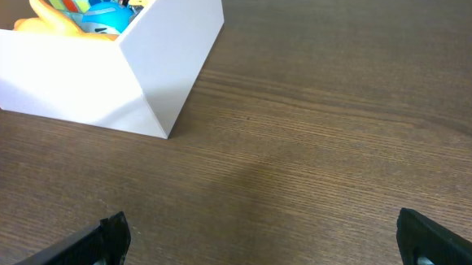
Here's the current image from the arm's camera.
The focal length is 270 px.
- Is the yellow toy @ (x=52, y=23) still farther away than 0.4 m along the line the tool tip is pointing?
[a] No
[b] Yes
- [a]
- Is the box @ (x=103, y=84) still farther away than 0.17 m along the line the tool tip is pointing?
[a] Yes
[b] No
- [b]
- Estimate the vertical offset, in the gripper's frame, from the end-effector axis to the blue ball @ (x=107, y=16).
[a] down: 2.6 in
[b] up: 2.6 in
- [b]
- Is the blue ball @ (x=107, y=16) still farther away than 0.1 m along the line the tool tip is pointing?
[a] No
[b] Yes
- [b]
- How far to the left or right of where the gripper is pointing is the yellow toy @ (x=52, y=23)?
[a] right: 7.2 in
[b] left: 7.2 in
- [b]
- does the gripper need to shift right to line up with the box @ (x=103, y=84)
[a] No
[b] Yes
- [a]
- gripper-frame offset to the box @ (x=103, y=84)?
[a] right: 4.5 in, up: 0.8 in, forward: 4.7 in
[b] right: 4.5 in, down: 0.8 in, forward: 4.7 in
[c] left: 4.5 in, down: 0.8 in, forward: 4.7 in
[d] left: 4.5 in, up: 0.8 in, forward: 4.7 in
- [d]
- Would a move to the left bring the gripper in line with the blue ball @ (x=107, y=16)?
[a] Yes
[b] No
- [a]
